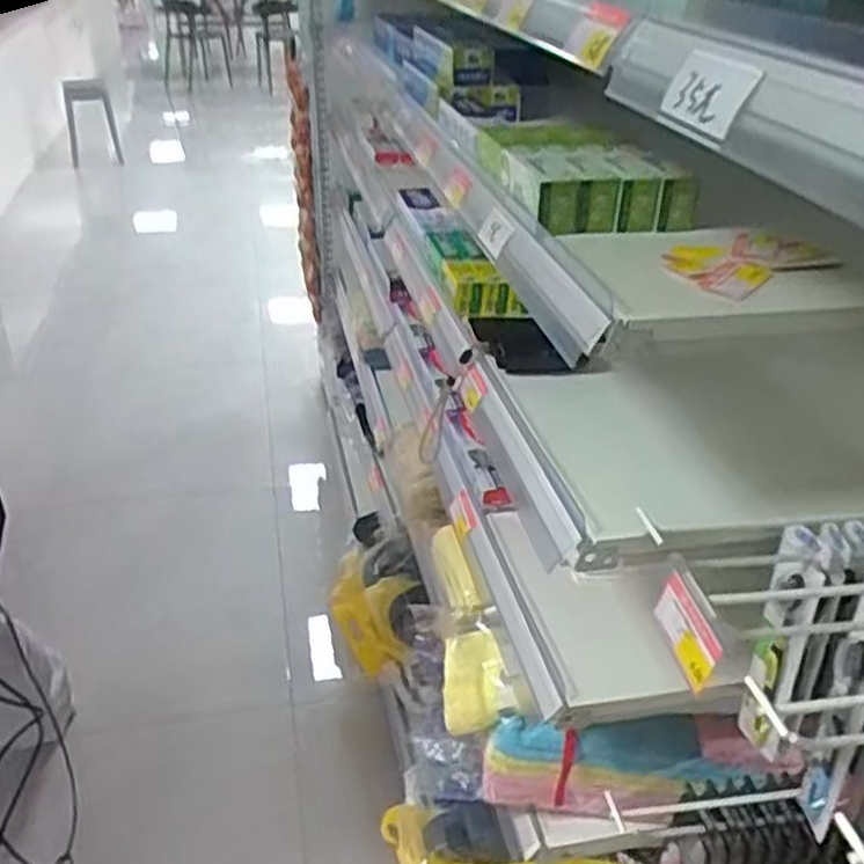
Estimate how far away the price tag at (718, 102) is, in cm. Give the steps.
Edges: (731, 58), (690, 130)
Physical span ≈ 4.0 cm
Span in pixels = √((731 − 690)² + (130 − 58)²) = 83 px
Focal length ≈ 870 px
Distance = focal length × physical span ÷ span in pixels = 870 × 4.0 ÷ 83 = 41.9 cm
